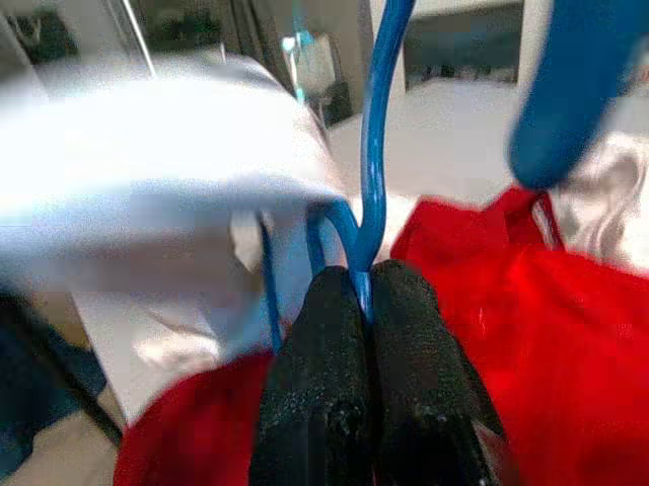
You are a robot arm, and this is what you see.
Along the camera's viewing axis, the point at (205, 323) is 0.22 m out.
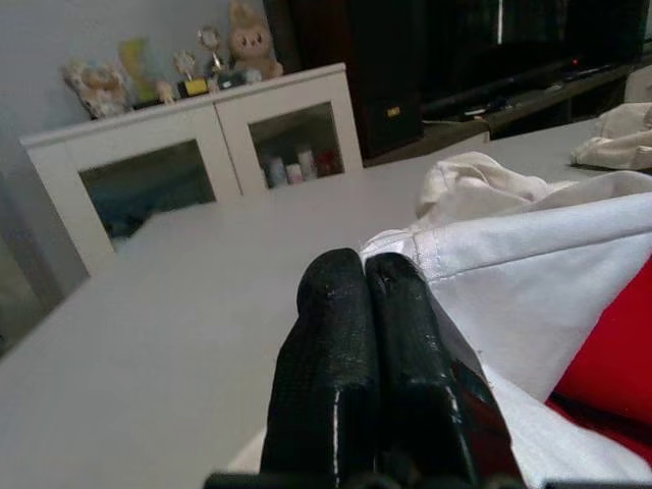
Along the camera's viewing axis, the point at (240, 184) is 1.01 m out.
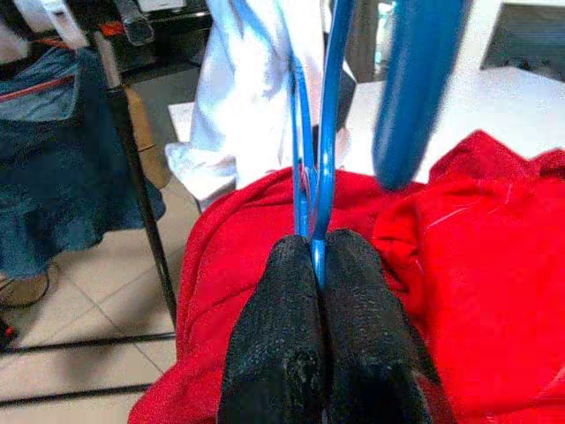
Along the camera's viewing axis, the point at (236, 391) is 0.06 m out.
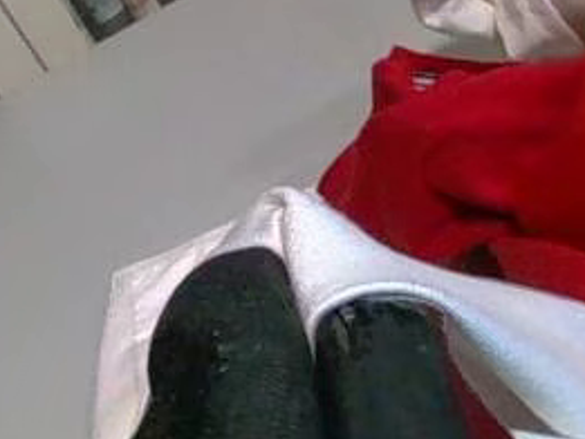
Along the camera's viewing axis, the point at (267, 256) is 0.09 m out.
